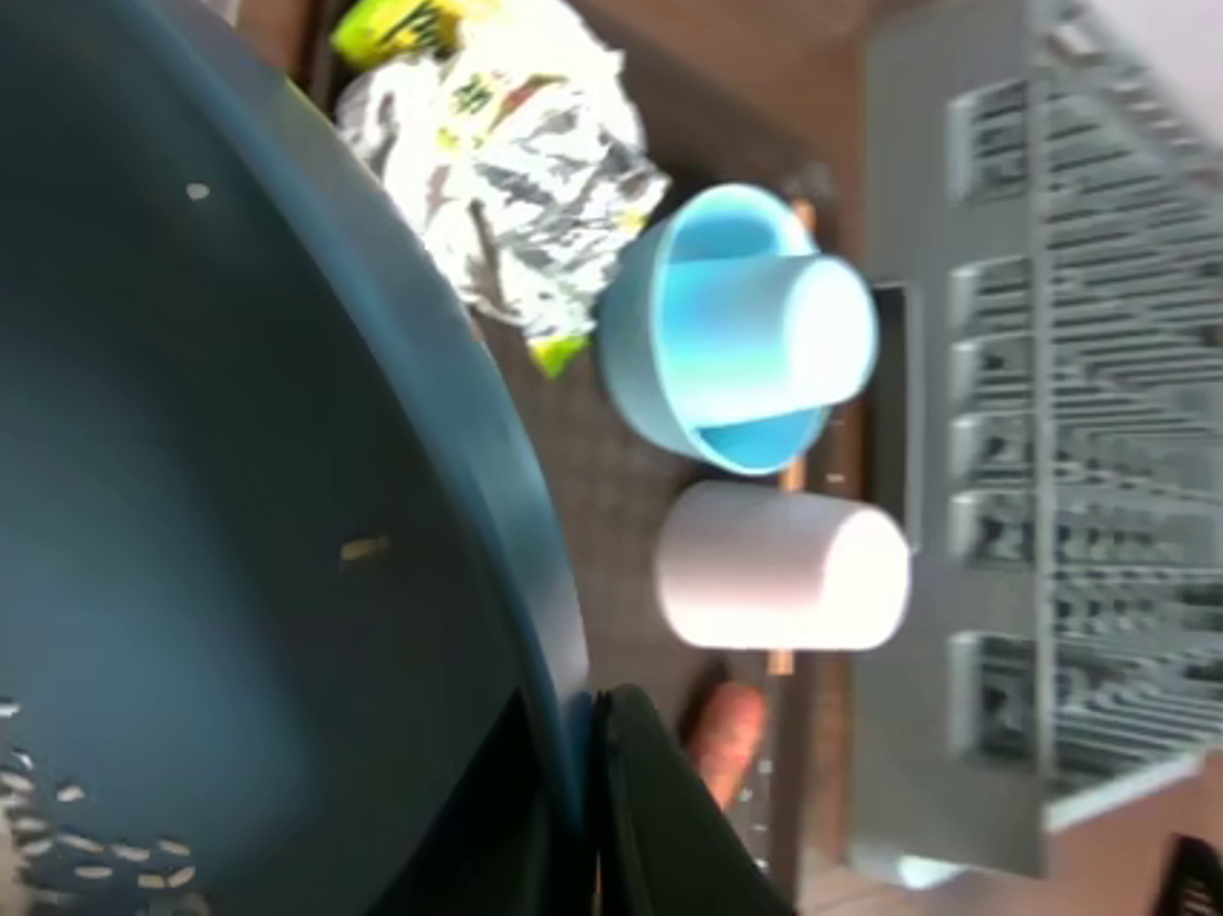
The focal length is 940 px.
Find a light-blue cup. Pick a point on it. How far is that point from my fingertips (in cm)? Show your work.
Where the fingertips would meet: at (560, 731), depth ≈ 9.5 cm
Light-blue cup: at (739, 314), depth ≈ 35.3 cm
Ahead = object depth - fingertip depth = 35.3 - 9.5 = 25.8 cm
Right of the fingertips ≈ 6.5 cm
Down from the fingertips ≈ -6.6 cm
Distance = √(ahead² + right² + down²) = √(25.8² + 6.5² + (-6.6)²) = 27.4 cm
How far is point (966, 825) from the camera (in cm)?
44.7
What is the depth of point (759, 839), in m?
0.440
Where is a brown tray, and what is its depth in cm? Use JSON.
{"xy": [615, 480], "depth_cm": 39.5}
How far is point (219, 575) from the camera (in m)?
0.134
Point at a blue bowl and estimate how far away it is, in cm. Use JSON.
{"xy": [730, 225], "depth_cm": 40.0}
